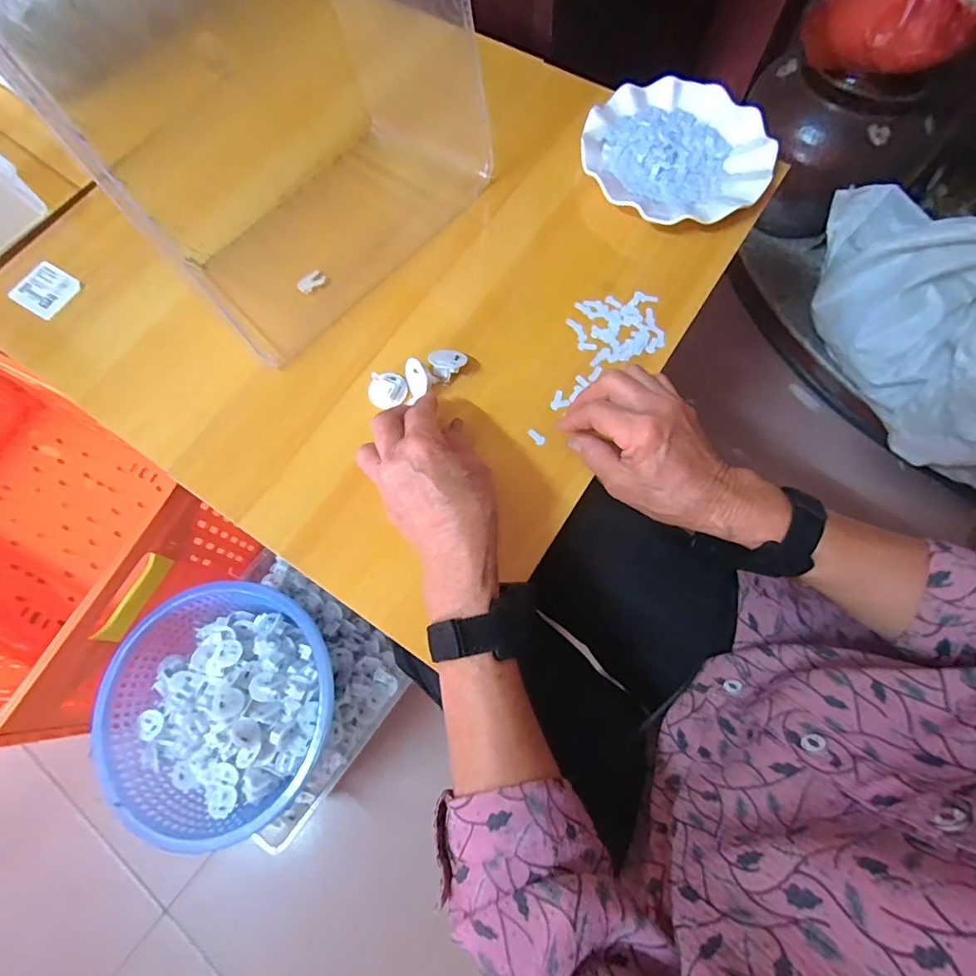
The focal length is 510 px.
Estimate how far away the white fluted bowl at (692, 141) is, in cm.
51.8
